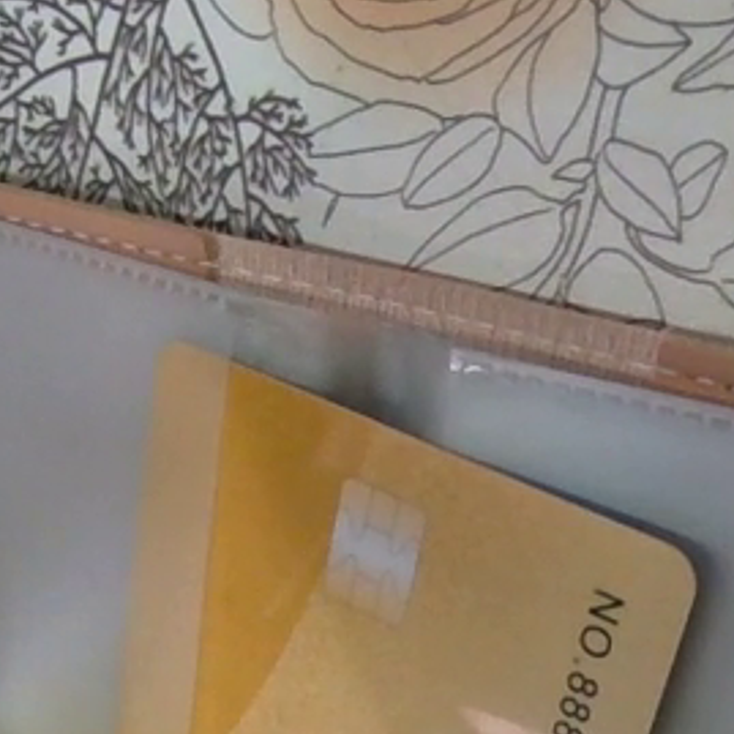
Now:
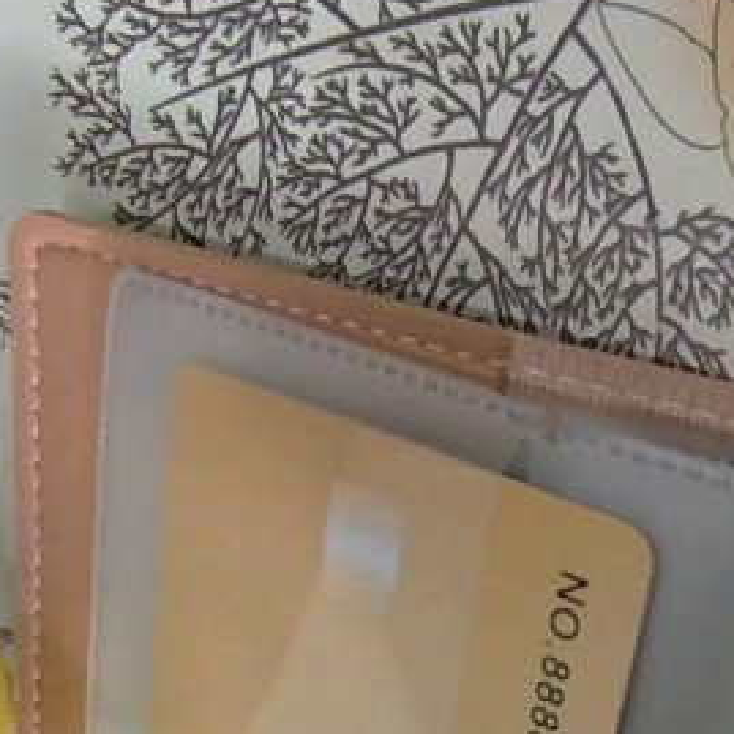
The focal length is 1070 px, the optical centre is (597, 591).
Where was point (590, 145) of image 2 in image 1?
[176, 47]
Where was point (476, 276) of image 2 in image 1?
[106, 178]
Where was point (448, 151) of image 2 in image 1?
[72, 67]
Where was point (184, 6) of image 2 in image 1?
out of view
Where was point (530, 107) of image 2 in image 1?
[128, 19]
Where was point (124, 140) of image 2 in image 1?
out of view
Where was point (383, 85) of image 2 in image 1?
[16, 14]
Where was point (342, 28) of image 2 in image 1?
out of view
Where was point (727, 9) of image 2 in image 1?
out of view
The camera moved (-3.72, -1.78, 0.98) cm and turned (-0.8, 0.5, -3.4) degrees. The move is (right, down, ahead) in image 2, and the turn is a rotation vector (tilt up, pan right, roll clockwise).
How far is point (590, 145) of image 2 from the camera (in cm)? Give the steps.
In image 1: (176, 47)
Lens distortion: too large to triangulate
Estimated depth ~ 9.0 cm
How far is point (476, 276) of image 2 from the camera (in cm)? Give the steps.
In image 1: (106, 178)
Lens distortion: small
Without the rotation = (106, 178) rotated by (0.8, -0.5, 3.4) degrees = (118, 130)
Disparity in x = 118 - 476 = -358 px
Pixels from centre = 118 - 597 = -479 px
Depth = (focal length * move right - pixels from centre * move ahead) / disparity = (1070 * (-3.72) - (-479) * 0.98) / (-358) = (-3980.4 - (-469.42)) / (-358) = -3510.98 / (-358) = 9.8 cm
